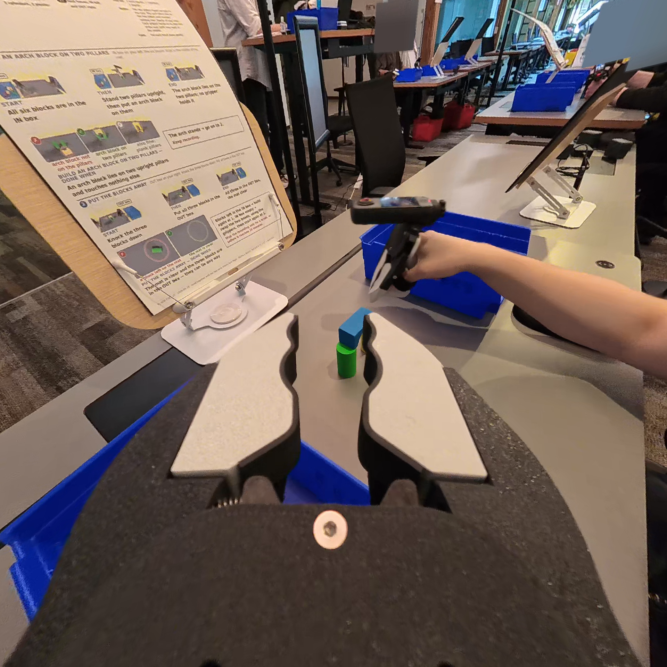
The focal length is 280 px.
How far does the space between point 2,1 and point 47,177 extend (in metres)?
0.170

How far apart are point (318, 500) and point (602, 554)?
0.302 m

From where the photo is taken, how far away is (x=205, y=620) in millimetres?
40

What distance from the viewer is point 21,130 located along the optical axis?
276 millimetres

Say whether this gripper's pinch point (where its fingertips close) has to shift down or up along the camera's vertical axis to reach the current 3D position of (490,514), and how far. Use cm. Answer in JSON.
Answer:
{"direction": "down", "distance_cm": 4.4}

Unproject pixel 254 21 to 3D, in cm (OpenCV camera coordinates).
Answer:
(-58.4, -230.7, 206.6)

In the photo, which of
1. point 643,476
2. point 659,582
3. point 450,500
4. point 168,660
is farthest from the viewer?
point 659,582

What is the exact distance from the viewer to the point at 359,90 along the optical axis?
124.2 cm

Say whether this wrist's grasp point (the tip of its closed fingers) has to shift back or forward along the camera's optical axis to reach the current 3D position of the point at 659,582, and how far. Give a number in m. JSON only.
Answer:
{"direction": "forward", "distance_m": 0.217}

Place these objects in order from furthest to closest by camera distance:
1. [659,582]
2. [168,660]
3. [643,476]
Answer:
1. [659,582]
2. [643,476]
3. [168,660]

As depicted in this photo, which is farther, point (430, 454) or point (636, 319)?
point (636, 319)

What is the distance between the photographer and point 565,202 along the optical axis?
0.938m

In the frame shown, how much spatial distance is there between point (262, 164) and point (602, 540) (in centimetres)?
67.0

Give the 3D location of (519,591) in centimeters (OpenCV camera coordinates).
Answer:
(2.9, 4.0, 4.3)

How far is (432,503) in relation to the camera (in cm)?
6.3

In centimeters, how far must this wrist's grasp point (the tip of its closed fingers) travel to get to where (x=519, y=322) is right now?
52.5

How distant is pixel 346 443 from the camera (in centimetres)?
38.5

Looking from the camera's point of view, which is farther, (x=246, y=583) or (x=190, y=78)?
(x=190, y=78)

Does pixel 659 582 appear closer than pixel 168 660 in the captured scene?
No

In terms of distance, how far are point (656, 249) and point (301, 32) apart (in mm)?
2538

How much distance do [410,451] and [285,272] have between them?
0.661 meters

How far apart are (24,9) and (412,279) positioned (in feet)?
1.725

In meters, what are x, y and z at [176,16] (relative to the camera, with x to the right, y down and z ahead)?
(-0.216, -0.435, 0.384)

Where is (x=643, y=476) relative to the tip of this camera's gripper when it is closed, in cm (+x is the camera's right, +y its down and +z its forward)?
(37.3, 18.0, 19.2)

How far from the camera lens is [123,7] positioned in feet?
1.132

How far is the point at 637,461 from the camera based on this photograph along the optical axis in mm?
349

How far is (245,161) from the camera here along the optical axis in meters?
0.448
